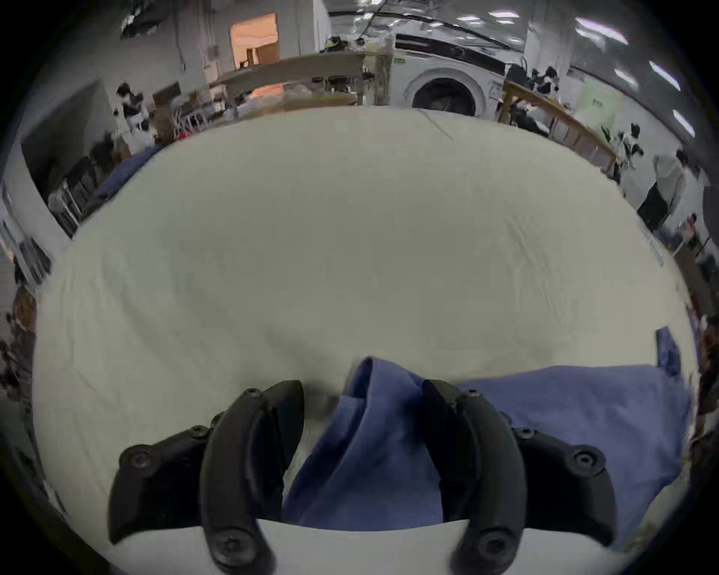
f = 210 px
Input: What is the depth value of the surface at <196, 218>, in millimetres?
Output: 213 millimetres.
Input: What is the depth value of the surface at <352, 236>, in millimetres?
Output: 192 millimetres.
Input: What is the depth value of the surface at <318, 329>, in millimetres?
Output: 148 millimetres.
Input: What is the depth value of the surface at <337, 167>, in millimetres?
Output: 257 millimetres.
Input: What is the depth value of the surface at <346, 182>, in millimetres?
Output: 237 millimetres.
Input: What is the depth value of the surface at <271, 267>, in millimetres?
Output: 175 millimetres.
